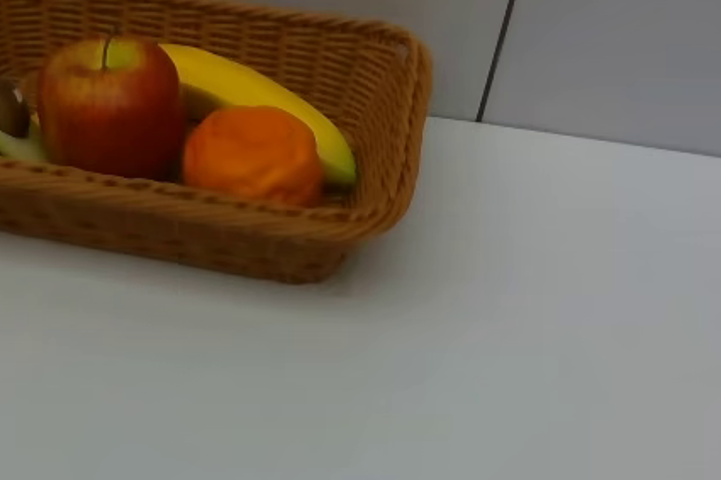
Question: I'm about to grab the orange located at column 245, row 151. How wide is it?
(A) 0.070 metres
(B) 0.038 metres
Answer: (A)

